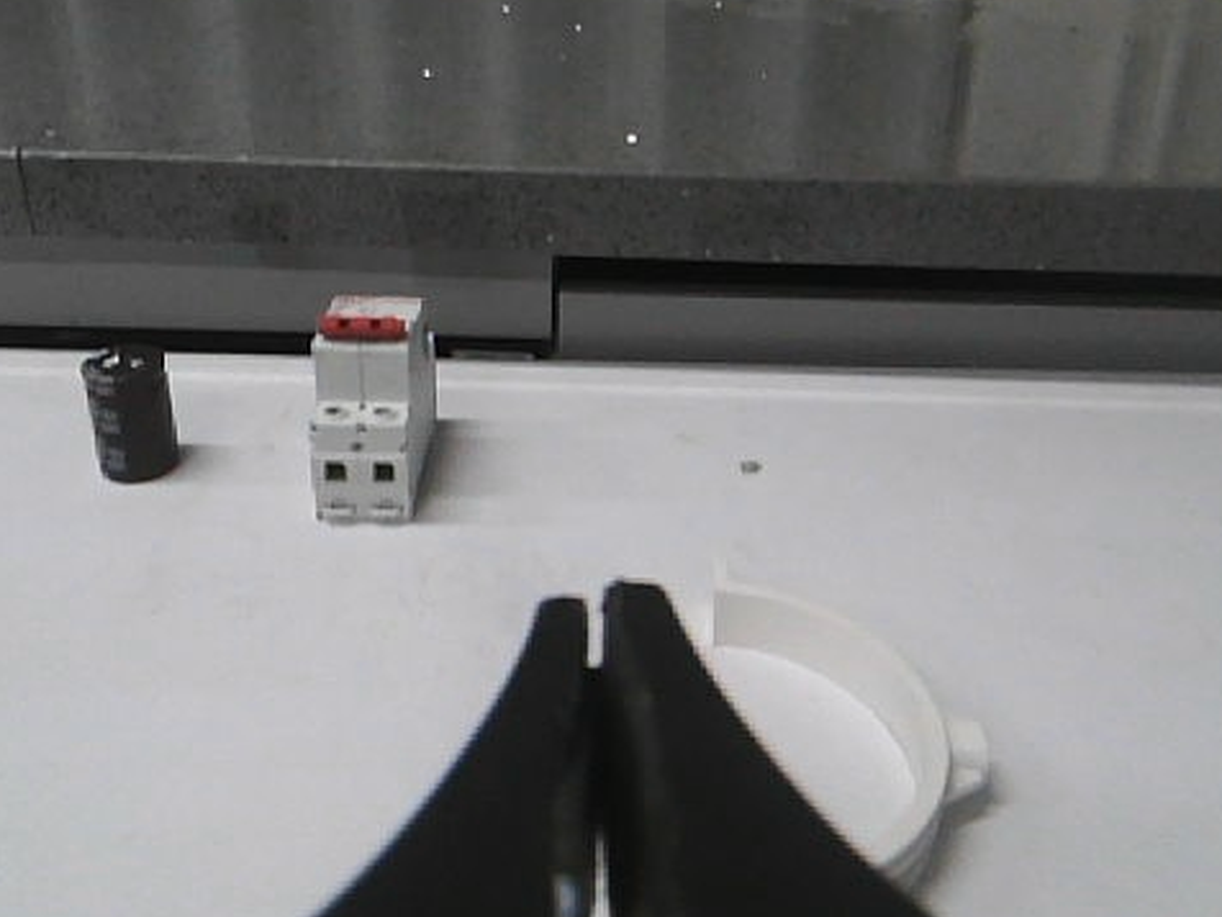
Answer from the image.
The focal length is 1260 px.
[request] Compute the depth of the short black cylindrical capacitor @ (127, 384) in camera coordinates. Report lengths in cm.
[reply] 48 centimetres
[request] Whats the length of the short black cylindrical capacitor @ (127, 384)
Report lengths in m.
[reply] 0.05 metres
